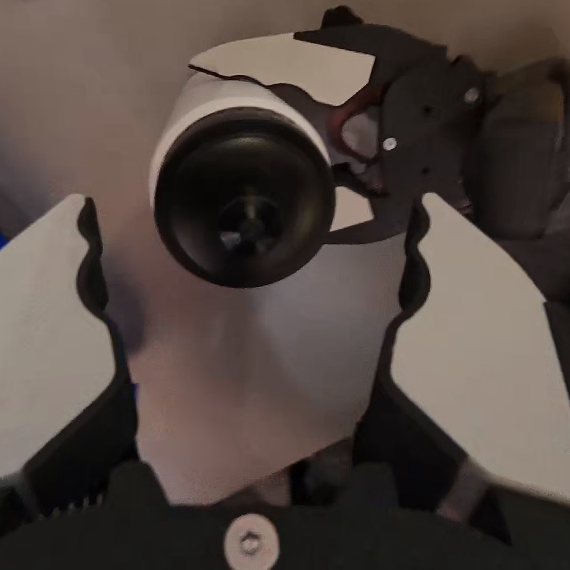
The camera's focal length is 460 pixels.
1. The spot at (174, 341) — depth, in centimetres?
42.7 centimetres from the camera.
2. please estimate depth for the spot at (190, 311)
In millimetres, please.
Somewhere near 413 millimetres.
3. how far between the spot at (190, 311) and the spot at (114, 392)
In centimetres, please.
I get 34.8 centimetres.
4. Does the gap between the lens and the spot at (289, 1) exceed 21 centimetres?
yep
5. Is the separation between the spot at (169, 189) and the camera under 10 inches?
yep
